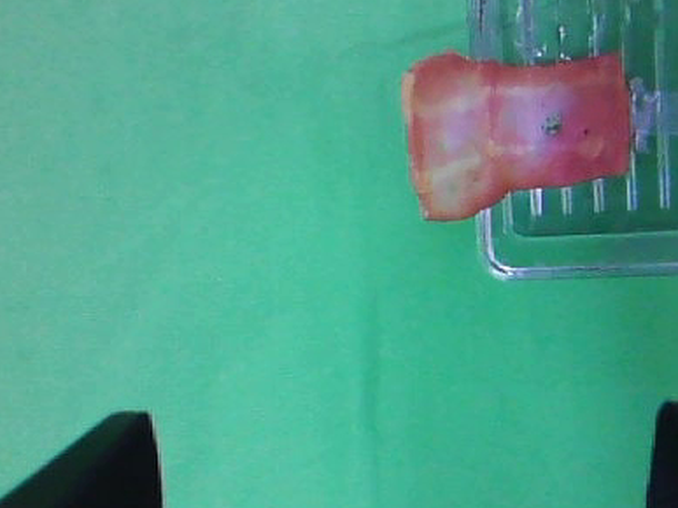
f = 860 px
Question: Tell me the distance from the viewpoint to point column 372, row 440.
a: 48.6 centimetres
b: 32.7 centimetres
c: 107.1 centimetres
d: 72.2 centimetres
Answer: b

Question: Tell me the distance from the viewpoint to point column 211, row 501.
a: 21.8 centimetres
b: 55.3 centimetres
c: 34.7 centimetres
Answer: c

Question: Tell me the distance from the viewpoint to point column 120, row 97.
a: 33.4 centimetres
b: 19.0 centimetres
Answer: a

Question: Tell me the distance from the viewpoint to point column 69, row 377.
a: 35.4 centimetres
b: 17.1 centimetres
Answer: a

Question: Tell me the distance from the viewpoint to point column 596, row 109.
a: 28.8 centimetres
b: 3.7 centimetres
c: 7.4 centimetres
d: 14.6 centimetres
Answer: a

